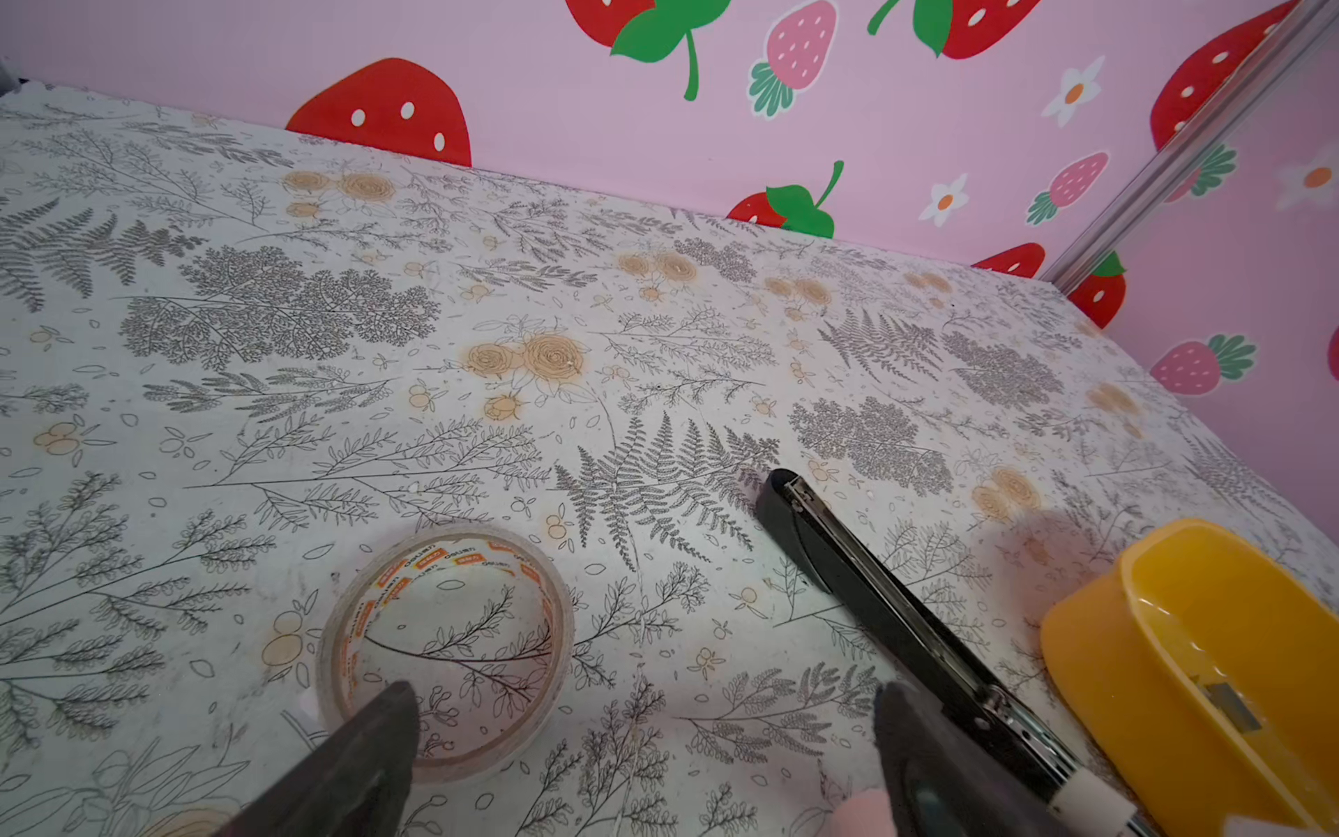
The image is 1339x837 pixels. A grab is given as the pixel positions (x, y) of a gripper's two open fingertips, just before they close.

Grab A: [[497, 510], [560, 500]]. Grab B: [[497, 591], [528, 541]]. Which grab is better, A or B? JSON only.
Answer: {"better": "B", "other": "misses"}

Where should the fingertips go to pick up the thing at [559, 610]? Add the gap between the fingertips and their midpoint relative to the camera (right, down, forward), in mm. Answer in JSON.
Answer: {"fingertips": [[518, 628], [588, 609]], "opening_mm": 32, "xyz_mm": [-44, 76, 212]}

